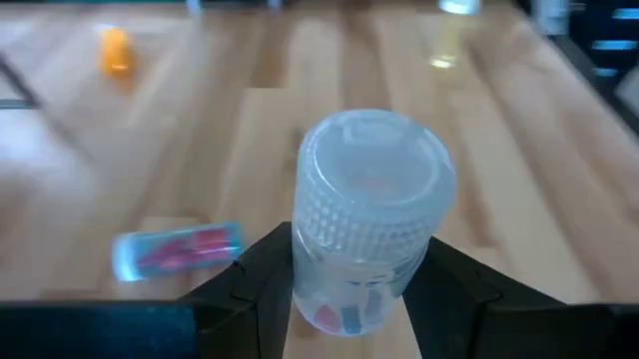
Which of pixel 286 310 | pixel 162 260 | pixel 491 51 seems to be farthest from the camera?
pixel 491 51

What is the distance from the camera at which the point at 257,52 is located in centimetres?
35.2

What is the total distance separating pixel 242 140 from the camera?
10.33 inches

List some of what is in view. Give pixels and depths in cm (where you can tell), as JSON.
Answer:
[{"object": "cap", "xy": [374, 179], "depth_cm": 6.7}, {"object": "pale clear bottle", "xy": [369, 219]}]

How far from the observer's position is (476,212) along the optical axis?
0.212 metres

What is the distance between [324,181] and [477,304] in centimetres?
3.7

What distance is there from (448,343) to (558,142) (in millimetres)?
250

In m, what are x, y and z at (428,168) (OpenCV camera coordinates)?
(0.023, -0.003, 0.068)

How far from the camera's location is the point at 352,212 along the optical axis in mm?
64

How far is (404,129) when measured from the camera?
75 mm

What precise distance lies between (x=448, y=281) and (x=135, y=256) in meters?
0.168

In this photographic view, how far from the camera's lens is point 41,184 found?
236 mm

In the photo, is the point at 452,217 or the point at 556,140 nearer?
the point at 452,217

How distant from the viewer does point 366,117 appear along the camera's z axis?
0.077m

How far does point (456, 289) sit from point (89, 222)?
0.769 ft

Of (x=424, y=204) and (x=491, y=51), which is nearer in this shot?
(x=424, y=204)

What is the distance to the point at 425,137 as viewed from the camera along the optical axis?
7.4cm

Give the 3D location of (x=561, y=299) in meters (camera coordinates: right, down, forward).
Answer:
(0.131, 0.064, 0.175)
